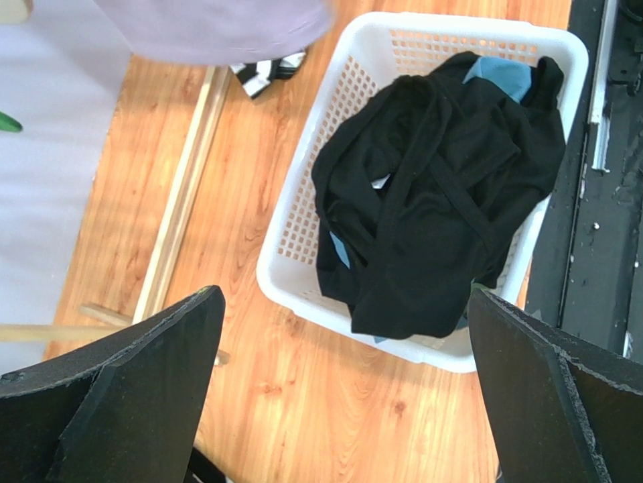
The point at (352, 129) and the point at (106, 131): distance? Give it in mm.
581 mm
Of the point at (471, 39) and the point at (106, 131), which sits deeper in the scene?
the point at (106, 131)
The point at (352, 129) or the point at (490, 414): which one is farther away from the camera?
the point at (352, 129)
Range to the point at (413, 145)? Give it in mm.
336 mm
